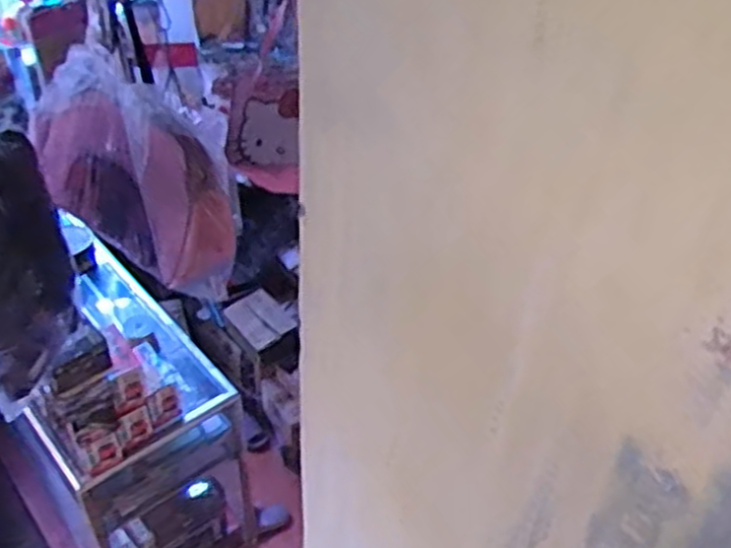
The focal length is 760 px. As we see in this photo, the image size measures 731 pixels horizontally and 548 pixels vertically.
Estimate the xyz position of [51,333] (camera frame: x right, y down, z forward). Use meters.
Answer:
(-0.544, 0.103, 1.314)

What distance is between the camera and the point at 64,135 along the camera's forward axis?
4.396 ft

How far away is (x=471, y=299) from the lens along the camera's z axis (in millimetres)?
331

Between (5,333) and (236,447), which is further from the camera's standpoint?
(236,447)

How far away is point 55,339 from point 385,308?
1.10 meters

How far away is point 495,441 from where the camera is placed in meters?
0.36

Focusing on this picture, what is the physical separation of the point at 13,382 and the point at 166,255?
1.172 ft

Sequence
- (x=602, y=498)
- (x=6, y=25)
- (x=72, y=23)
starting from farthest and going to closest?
(x=6, y=25) → (x=72, y=23) → (x=602, y=498)

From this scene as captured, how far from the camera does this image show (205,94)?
2456mm

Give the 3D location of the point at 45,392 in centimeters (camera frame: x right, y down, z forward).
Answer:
(-69.7, 25.9, 165.4)

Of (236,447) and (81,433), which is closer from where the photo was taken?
(81,433)

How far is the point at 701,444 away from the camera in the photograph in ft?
0.86

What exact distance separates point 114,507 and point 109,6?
1310mm

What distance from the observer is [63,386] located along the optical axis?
65.96 inches

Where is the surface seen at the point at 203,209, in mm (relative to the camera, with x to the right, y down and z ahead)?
(-271, -108, 1269)

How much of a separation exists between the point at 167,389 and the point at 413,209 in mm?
1778

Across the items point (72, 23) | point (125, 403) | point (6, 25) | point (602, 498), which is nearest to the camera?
point (602, 498)

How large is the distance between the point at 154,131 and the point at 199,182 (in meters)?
0.11

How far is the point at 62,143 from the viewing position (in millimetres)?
1350

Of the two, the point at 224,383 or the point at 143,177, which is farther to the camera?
the point at 224,383

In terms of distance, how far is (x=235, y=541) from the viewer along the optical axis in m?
2.71

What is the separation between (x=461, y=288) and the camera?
1.095 feet

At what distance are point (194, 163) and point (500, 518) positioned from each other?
958 mm
